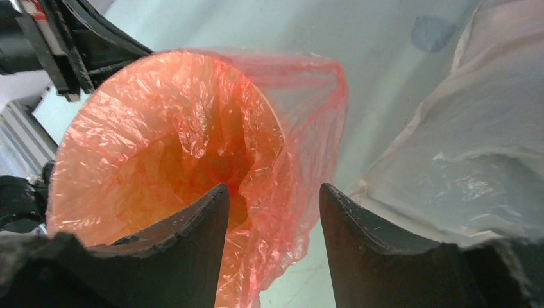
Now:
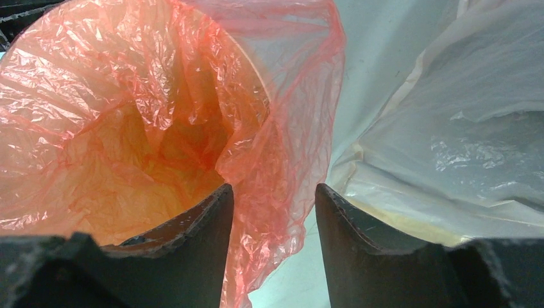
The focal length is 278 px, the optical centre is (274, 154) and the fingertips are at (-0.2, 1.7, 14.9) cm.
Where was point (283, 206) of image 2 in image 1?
[293, 218]
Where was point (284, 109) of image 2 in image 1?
[296, 143]
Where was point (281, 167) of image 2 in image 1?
[292, 187]
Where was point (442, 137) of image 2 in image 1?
[429, 174]
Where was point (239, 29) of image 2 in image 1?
[264, 83]
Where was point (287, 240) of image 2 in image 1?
[294, 247]
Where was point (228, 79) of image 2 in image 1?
[253, 119]
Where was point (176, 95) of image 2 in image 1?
[211, 131]
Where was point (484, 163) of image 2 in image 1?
[462, 197]
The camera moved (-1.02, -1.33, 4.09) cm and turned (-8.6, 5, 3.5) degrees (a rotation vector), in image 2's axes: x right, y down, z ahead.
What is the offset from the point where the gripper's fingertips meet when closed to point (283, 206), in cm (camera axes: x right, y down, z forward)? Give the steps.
In image 1: (293, 218)
Lens distortion: small
With the camera's turn undone = (293, 218) rotated by (8.6, -5, -3.5) degrees = (271, 175)
Parallax in y = 175 − 206 = -31 px
Pixels from centre = 175 − 154 = 21 px
Depth = (focal length × move down − pixels from centre × move ahead) / parallax = (278 × (-1.33) − 21 × 4.09) / (-31) = (-369.74 − 85.89) / (-31) = -455.63 / (-31) = 14.7 cm
Right of the camera = (x − centre x) × depth / focal length = (283 − 274) × 14.7 / 278 = 0.5 cm
Down from the camera = (y − centre y) × depth / focal length = (206 − 154) × 14.7 / 278 = 2.7 cm
From the fingertips = (right, down, depth) − fingertips = (0.5, 2.7, 14.7) − (-0.2, 1.7, 14.9) = (0.7, 1.0, -0.2) cm
Between the fingers? yes
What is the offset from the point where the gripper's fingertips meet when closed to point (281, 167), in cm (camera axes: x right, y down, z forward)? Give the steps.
In image 1: (292, 187)
Lens distortion: small
With the camera's turn undone = (292, 187) rotated by (8.6, -5, -3.5) degrees = (268, 145)
Parallax in y = 145 − 167 = -22 px
Pixels from centre = 145 − 154 = -9 px
Depth = (focal length × move down − pixels from centre × move ahead) / parallax = (278 × (-1.33) − (-9) × 4.09) / (-22) = (-369.74 − (-36.81)) / (-22) = -332.93 / (-22) = 15.1 cm
Right of the camera = (x − centre x) × depth / focal length = (281 − 274) × 15.1 / 278 = 0.4 cm
Down from the camera = (y − centre y) × depth / focal length = (167 − 154) × 15.1 / 278 = 0.7 cm
From the fingertips = (right, down, depth) − fingertips = (0.4, 0.7, 15.1) − (-0.2, 1.7, 14.9) = (0.6, -1.0, 0.2) cm
Between the fingers? maybe
